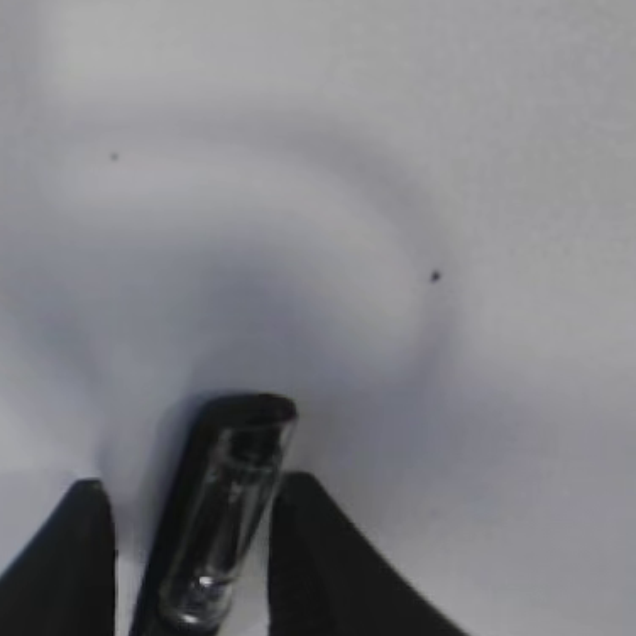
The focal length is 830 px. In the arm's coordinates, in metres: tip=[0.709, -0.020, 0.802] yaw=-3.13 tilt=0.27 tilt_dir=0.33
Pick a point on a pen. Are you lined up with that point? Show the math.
Pen: pixel (225, 515)
Where the gripper would land: (188, 502)
Gap right in the image ≈ 0.007 m
Gap up in the image ≈ 0.004 m
Image right, in the arm's axes = (cos(yaw), sin(yaw)) = (cos(-3.13), sin(-3.13)) = (-1.000, -0.012)
Image up, in the arm's axes = (-sin(yaw), cos(yaw)) = (0.012, -1.000)
Move = gap right * image right + gap up * image up = 0.007 * (-1.000, -0.012) + 0.004 * (0.012, -1.000) = (-0.007, -0.004) m
Target = tip + move = (0.709, -0.020) + (-0.007, -0.004) = (0.702, -0.024) m
Distance to move = sqrt((-0.007)^2 + (-0.004)^2) = 0.008 m
Lined up (within 0.02 m)? 0.008 < 0.02, so yes
